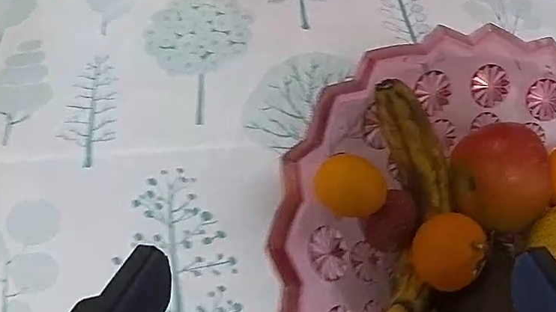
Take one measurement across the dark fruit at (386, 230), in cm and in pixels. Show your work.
Real span ~ 3.2 cm
Edges: (372, 246), (414, 203)
Span in pixels = sqrt((414 - 372)**2 + (246 - 203)**2) = 60 px
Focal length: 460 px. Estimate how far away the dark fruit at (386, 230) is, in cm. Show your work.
Distance = focal length * real span / span in pixels = 460 * 3.2 / 60 = 24.5 cm
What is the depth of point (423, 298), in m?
0.23
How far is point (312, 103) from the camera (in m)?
0.33
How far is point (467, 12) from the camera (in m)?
0.39
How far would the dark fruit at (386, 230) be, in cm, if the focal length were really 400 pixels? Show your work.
Distance = focal length * real span / span in pixels = 400 * 3.2 / 60 = 21.3 cm
